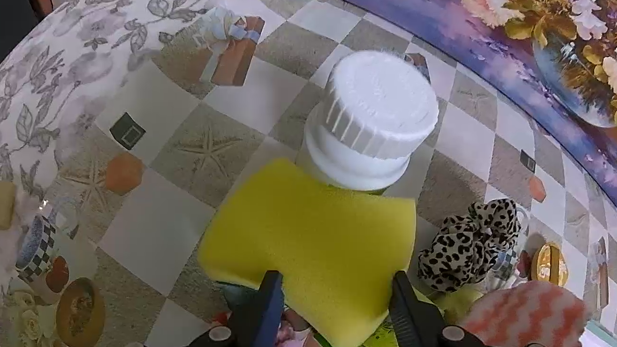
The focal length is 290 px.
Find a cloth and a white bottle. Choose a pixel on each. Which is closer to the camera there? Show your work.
Cloth: pixel (468, 245), depth ≈ 16.7 cm
White bottle: pixel (377, 111), depth ≈ 11.2 cm
Depths: 11.2 < 16.7
Closer to the camera: white bottle
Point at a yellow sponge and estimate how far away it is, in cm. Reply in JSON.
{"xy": [338, 245], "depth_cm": 12.6}
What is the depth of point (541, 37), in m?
0.23
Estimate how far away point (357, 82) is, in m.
0.11
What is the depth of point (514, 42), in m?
0.25
